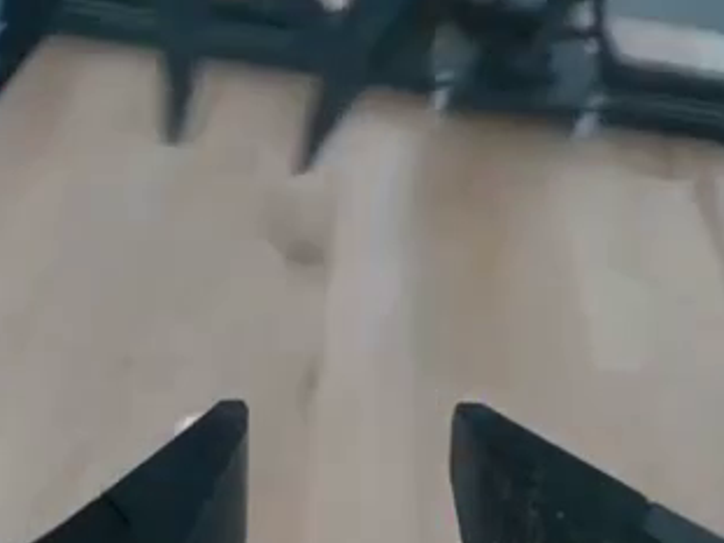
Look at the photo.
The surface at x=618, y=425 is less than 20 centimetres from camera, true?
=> no
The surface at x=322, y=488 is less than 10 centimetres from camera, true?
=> no
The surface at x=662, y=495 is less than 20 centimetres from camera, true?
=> no
